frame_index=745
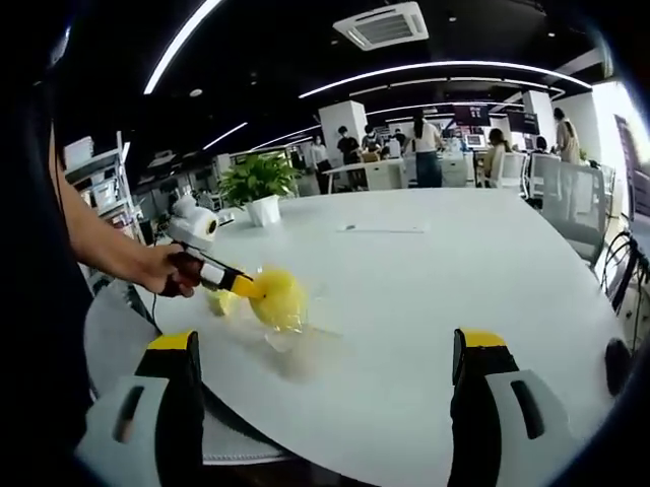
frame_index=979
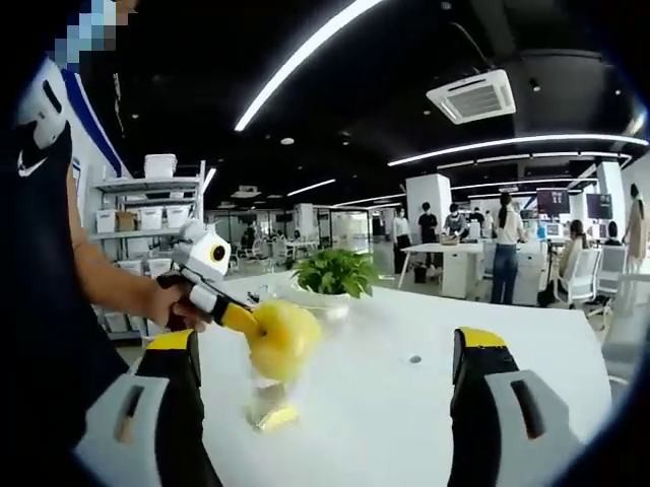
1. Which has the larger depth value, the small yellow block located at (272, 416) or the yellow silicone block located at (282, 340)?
the small yellow block
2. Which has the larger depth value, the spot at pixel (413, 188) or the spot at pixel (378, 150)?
the spot at pixel (413, 188)
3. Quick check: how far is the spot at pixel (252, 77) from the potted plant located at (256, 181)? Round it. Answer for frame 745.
3.1 meters
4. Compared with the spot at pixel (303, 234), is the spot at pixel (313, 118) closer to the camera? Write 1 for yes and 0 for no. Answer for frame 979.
1
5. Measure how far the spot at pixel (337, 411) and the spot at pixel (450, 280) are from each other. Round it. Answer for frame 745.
0.3 meters
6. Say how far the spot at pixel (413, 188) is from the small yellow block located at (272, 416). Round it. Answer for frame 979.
5.6 meters
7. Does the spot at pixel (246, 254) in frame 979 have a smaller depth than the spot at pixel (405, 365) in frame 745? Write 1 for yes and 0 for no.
0
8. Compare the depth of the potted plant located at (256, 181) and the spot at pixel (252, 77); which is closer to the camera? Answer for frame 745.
the potted plant located at (256, 181)
